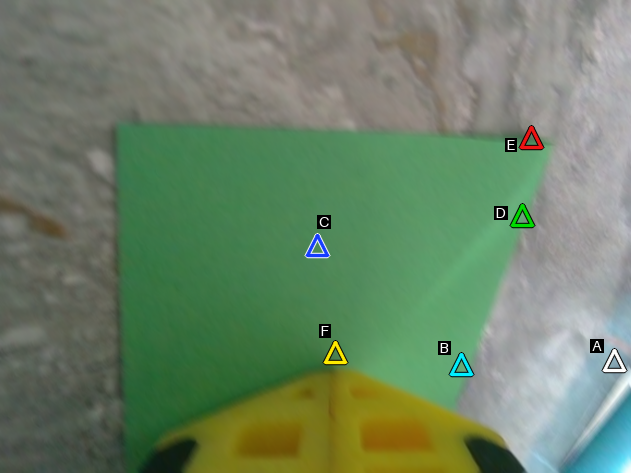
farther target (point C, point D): point D
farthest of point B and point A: point A
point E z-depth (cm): 10.1
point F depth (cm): 8.8
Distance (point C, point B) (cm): 8.3
